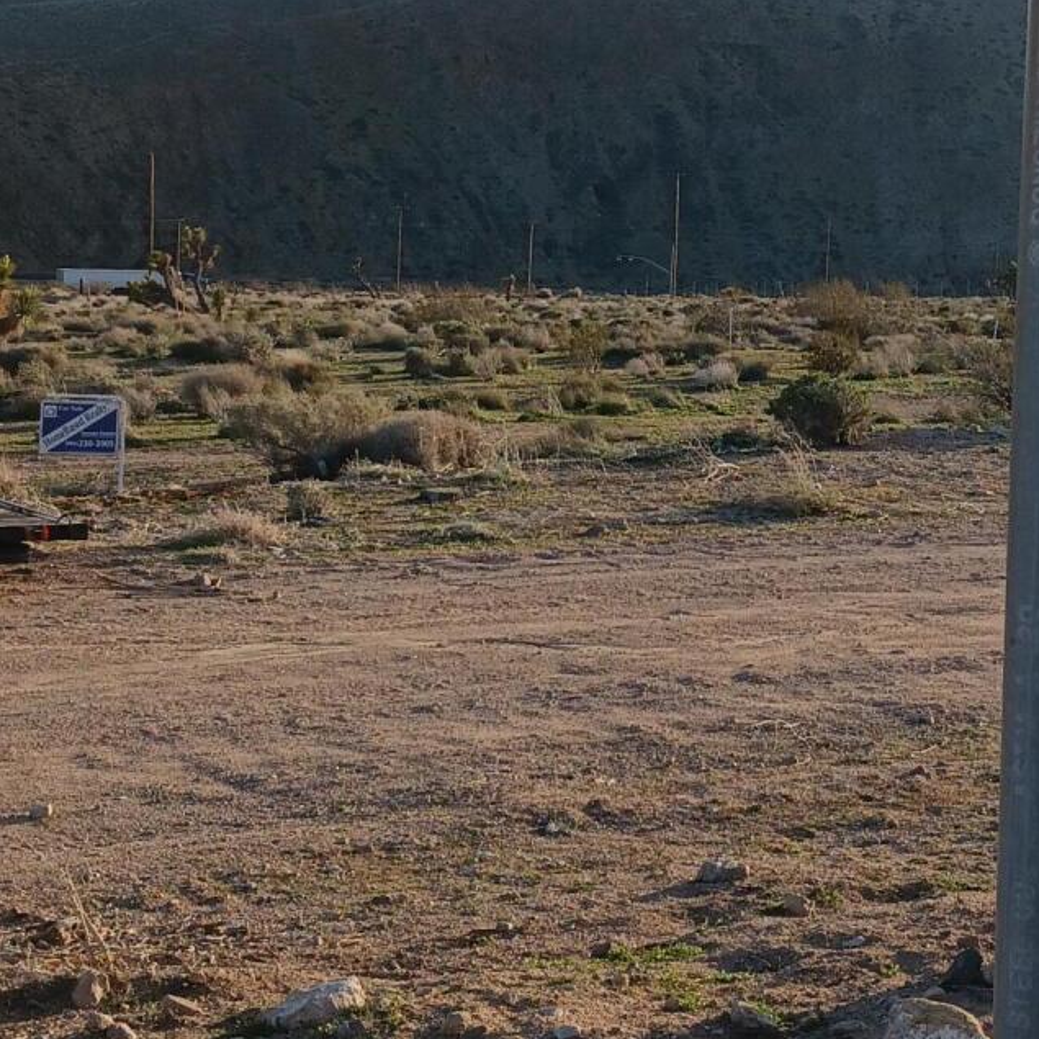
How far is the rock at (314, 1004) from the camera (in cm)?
495.0
